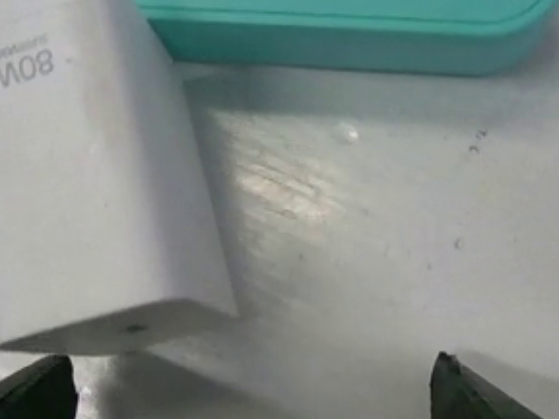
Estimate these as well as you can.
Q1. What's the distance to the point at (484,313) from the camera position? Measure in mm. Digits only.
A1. 152

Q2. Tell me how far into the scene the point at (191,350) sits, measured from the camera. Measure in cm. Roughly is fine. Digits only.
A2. 16

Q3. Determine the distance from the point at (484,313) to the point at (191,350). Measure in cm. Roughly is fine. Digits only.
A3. 6

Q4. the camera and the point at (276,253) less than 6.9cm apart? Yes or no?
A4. no

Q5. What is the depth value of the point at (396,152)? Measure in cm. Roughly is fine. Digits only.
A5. 16

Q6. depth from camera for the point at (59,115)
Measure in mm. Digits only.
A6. 117

